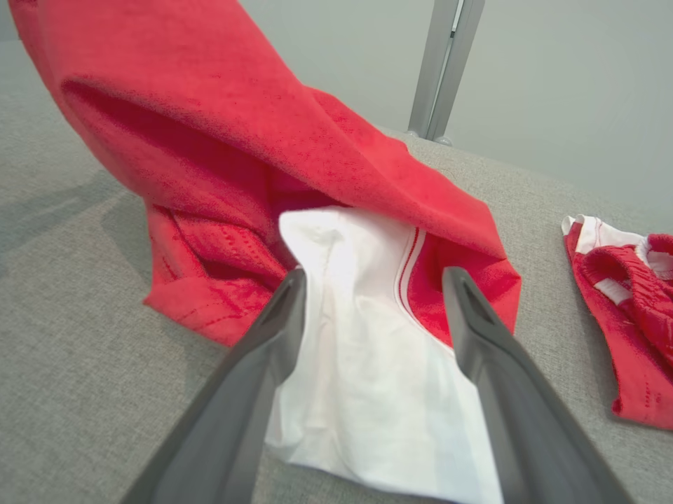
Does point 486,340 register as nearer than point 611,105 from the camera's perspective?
Yes

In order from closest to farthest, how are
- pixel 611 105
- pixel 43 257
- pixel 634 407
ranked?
pixel 634 407, pixel 43 257, pixel 611 105

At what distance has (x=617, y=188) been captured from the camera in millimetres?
523

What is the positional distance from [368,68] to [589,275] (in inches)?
19.55

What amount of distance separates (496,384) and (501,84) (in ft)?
1.850

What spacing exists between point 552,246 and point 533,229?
0.059 feet

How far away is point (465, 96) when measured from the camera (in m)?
0.537

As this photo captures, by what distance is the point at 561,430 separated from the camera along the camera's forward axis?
58mm

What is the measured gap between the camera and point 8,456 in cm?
12.8

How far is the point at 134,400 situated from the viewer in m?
0.144

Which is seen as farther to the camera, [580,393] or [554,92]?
[554,92]

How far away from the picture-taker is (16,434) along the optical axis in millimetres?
132

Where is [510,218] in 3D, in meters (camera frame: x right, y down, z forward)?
(0.129, -0.025, 0.246)

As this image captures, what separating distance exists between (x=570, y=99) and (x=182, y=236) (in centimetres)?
56.8

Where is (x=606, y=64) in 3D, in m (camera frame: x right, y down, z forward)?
(0.368, -0.258, 0.429)

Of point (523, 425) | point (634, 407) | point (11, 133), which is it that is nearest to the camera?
point (523, 425)

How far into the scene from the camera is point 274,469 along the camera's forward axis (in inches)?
5.15

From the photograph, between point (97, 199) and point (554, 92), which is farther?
point (554, 92)

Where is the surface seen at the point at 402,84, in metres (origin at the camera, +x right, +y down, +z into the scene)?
(0.110, -0.278, 0.559)

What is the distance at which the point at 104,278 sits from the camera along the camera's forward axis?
180mm

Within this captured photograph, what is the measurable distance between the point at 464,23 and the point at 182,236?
52.1 cm

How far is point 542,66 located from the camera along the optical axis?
1.532 feet

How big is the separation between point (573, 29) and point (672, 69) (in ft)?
0.447
